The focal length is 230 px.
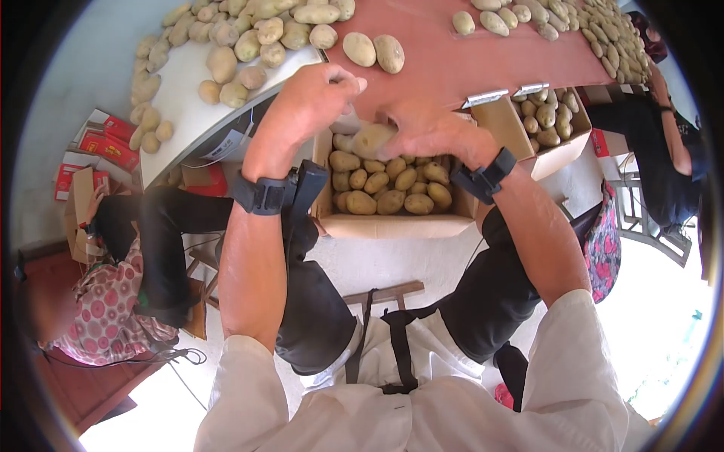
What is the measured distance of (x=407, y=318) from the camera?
0.44 m

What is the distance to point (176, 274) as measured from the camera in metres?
0.54

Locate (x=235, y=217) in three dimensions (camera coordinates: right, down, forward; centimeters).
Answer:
(-12.2, -1.1, 19.8)

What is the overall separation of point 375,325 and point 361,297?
33.3cm

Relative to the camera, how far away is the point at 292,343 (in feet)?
1.11

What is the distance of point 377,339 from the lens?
16.83 inches

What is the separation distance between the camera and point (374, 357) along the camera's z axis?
14.54 inches

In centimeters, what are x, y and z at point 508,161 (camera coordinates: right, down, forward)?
(15.7, -7.2, 20.6)

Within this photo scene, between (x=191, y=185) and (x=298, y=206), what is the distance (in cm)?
58.8

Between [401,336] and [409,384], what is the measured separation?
0.10 meters

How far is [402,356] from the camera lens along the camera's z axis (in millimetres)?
356

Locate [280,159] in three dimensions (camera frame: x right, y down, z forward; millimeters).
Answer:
(-71, -60, 184)

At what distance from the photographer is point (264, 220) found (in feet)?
0.69

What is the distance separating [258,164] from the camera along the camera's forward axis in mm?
177

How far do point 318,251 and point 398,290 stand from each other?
31.9cm

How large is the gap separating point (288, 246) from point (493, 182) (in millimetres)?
259

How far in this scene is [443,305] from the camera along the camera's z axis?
42.4 centimetres
